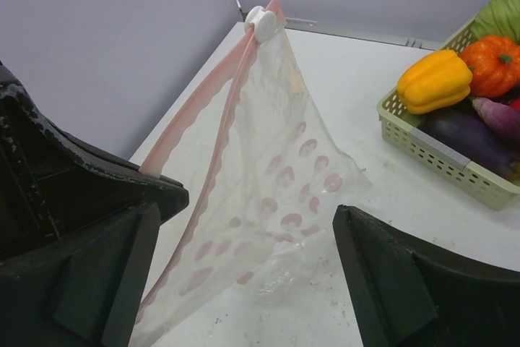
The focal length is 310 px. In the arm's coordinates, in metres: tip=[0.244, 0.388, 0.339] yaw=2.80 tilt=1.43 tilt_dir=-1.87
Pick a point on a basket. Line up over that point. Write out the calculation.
Basket: pixel (480, 183)
Spot straight below the gripper: (327, 309)
Gap right in the image ≈ 0.215 m
Gap up in the image ≈ 0.130 m
Image right, in the arm's axes = (cos(yaw), sin(yaw)) = (cos(2.80), sin(2.80)) = (-0.942, 0.335)
Image up, in the arm's axes = (-sin(yaw), cos(yaw)) = (-0.335, -0.942)
Move = gap right × image right + gap up × image up = 0.215 × (-0.942, 0.335) + 0.130 × (-0.335, -0.942) = (-0.246, -0.050) m
New position = tip + move = (0.244, 0.388) + (-0.246, -0.050) = (-0.002, 0.338) m
Length of the move = √((-0.246)² + (-0.050)²) = 0.251 m
Already lined up (within 0.02 m)? 0.251 ≥ 0.02, so no
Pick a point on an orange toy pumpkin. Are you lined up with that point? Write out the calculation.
Orange toy pumpkin: pixel (493, 57)
Spot straight below the gripper: (327, 309)
Gap right in the image ≈ 0.265 m
Gap up in the image ≈ 0.279 m
Image right, in the arm's axes = (cos(yaw), sin(yaw)) = (cos(2.80), sin(2.80)) = (-0.942, 0.335)
Image up, in the arm's axes = (-sin(yaw), cos(yaw)) = (-0.335, -0.942)
Move = gap right × image right + gap up × image up = 0.265 × (-0.942, 0.335) + 0.279 × (-0.335, -0.942) = (-0.343, -0.174) m
New position = tip + move = (0.244, 0.388) + (-0.343, -0.174) = (-0.099, 0.214) m
Length of the move = √((-0.343)² + (-0.174)²) = 0.385 m
Lined up (within 0.02 m)? 0.385 ≥ 0.02, so no
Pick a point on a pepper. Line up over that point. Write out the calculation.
Pepper: pixel (433, 82)
Spot straight below the gripper: (327, 309)
Gap right in the image ≈ 0.183 m
Gap up in the image ≈ 0.249 m
Image right, in the arm's axes = (cos(yaw), sin(yaw)) = (cos(2.80), sin(2.80)) = (-0.942, 0.335)
Image up, in the arm's axes = (-sin(yaw), cos(yaw)) = (-0.335, -0.942)
Move = gap right × image right + gap up × image up = 0.183 × (-0.942, 0.335) + 0.249 × (-0.335, -0.942) = (-0.256, -0.173) m
New position = tip + move = (0.244, 0.388) + (-0.256, -0.173) = (-0.012, 0.215) m
Length of the move = √((-0.256)² + (-0.173)²) = 0.309 m
Already lined up (within 0.02 m)? 0.309 ≥ 0.02, so no
